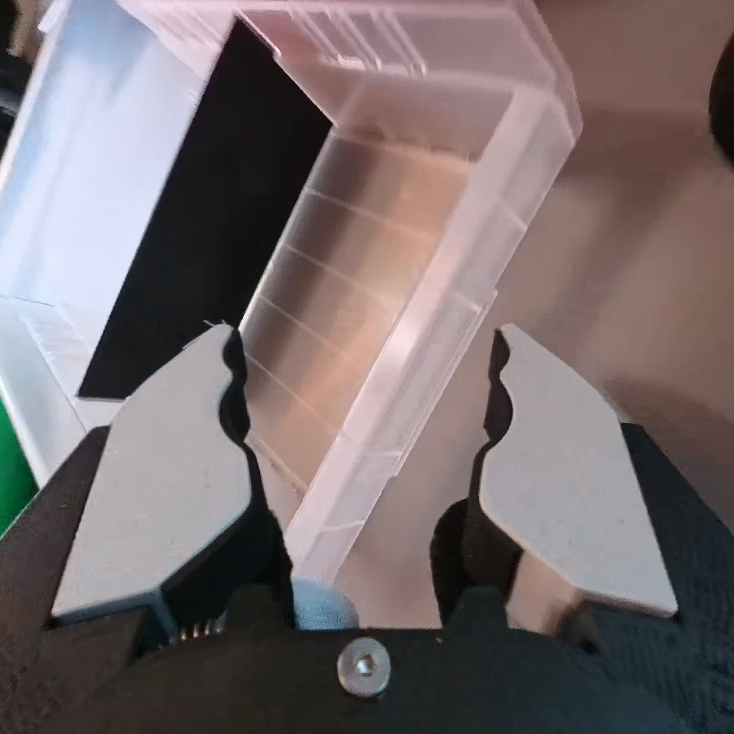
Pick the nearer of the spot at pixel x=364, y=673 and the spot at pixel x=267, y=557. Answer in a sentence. The spot at pixel x=364, y=673 is nearer the lens.
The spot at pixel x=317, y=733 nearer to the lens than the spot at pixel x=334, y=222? yes
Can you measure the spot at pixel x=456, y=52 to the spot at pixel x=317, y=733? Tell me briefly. roughly 6.5 inches
